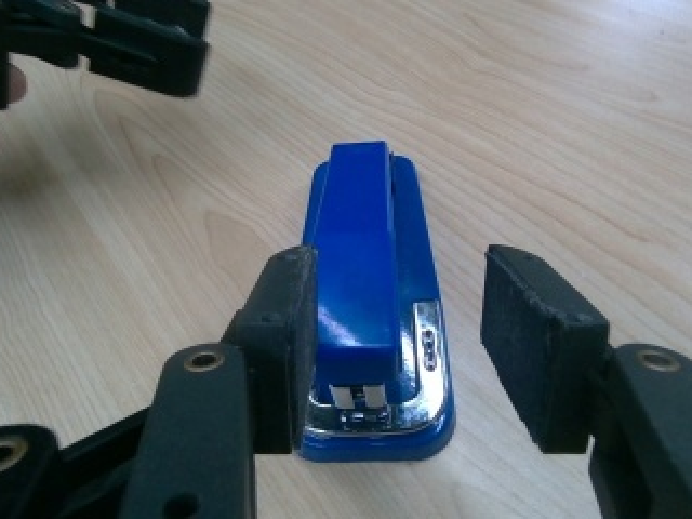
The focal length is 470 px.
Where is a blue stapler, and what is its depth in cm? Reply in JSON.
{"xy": [379, 418], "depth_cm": 14.5}
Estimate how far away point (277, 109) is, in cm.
27.2
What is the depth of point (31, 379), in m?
0.179
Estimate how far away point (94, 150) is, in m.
0.262
